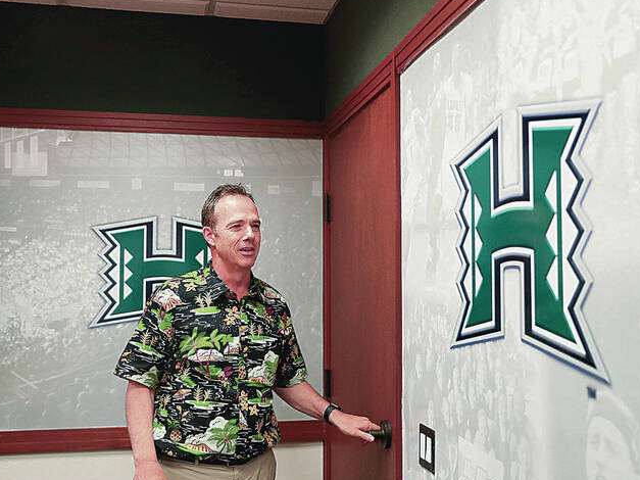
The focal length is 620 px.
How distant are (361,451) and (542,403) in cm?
133

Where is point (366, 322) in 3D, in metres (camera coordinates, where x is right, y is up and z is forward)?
(0.18, -0.31, 2.36)

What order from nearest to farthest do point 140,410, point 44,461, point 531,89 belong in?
point 531,89 < point 140,410 < point 44,461

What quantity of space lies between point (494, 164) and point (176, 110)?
1.96m

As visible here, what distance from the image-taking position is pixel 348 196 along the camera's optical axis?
2643 mm

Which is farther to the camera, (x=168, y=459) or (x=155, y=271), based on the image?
(x=155, y=271)

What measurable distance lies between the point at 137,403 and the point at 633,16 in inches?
65.5

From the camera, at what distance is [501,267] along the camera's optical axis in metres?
1.35

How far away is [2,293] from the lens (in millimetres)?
2731

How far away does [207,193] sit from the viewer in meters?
2.95

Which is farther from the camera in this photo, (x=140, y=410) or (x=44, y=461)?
(x=44, y=461)

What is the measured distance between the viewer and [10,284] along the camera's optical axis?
8.99 feet

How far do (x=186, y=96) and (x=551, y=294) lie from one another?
225 centimetres

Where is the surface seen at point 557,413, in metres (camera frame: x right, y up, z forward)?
(0.43, -0.31, 1.13)

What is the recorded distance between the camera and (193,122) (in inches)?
116

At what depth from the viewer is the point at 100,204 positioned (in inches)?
112

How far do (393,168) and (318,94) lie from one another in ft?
3.95

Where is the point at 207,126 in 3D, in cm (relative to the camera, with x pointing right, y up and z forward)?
(-54, 54, 297)

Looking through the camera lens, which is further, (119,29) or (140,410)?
(119,29)

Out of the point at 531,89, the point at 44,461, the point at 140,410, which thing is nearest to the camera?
the point at 531,89

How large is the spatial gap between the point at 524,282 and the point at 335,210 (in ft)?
5.44

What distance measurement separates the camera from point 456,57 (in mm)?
1571

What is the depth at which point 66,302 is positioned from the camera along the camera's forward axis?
9.17 feet
